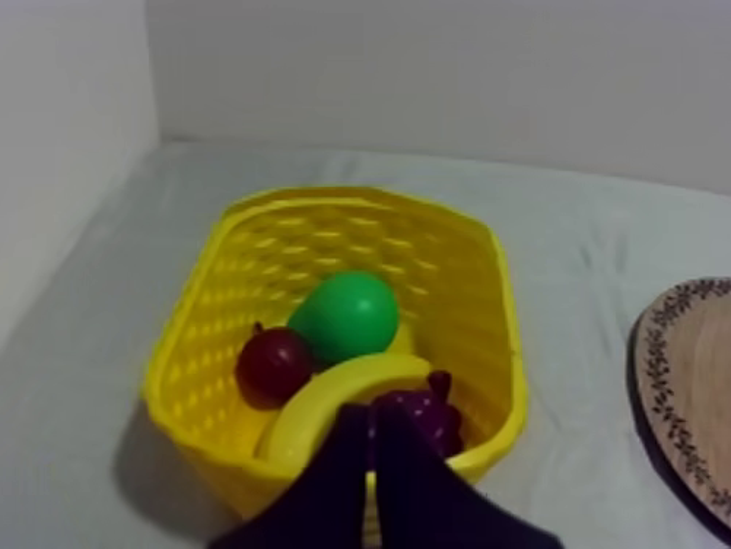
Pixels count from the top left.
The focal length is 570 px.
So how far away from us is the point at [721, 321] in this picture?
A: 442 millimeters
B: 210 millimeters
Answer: A
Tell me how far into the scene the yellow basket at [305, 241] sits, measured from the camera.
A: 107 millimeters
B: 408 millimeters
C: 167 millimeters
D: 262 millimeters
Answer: B
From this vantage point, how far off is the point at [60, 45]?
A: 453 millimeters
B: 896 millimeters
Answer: A
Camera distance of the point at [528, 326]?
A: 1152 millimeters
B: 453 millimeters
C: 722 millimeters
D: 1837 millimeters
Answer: B
